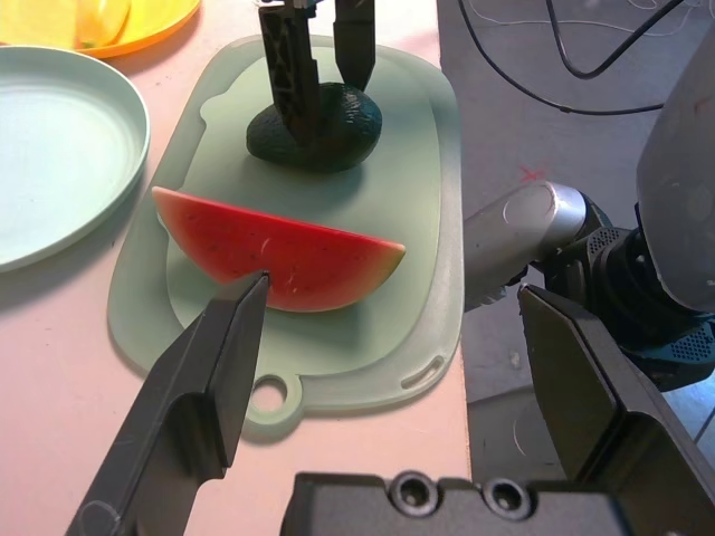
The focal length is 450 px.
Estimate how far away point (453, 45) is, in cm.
159.9
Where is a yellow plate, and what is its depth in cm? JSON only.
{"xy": [43, 22], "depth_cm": 36.2}
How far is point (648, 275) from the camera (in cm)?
37.2
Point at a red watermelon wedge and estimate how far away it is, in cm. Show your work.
Position in the image: (324, 268)
Endpoints: (173, 237), (379, 285)
Size in the image = sqrt((379 - 173)**2 + (285 - 237)**2) = 212 px
Actual size ~ 10.0 cm
Depth = focal length * actual size / size in the image = 450 * 10.0 / 212 = 21.2 cm
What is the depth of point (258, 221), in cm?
19.5
